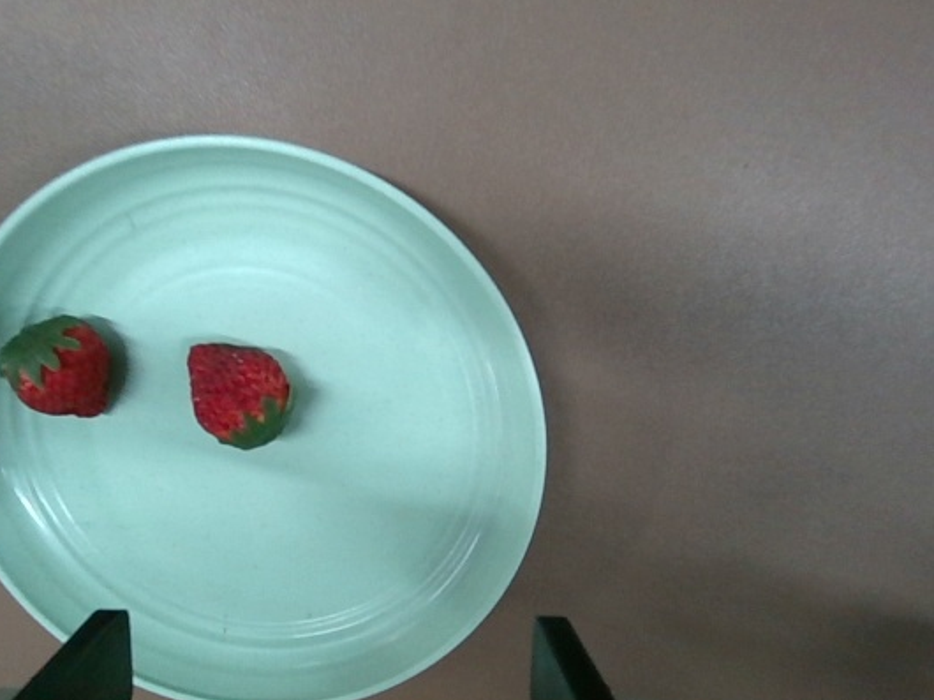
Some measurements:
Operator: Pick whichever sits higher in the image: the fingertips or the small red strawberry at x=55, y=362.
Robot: the small red strawberry at x=55, y=362
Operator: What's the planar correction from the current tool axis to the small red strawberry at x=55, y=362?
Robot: left 8.9 centimeters, up 6.8 centimeters
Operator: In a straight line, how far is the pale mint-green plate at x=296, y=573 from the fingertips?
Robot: 9.3 centimeters
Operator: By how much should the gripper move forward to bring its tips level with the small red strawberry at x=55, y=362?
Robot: 5.3 centimeters
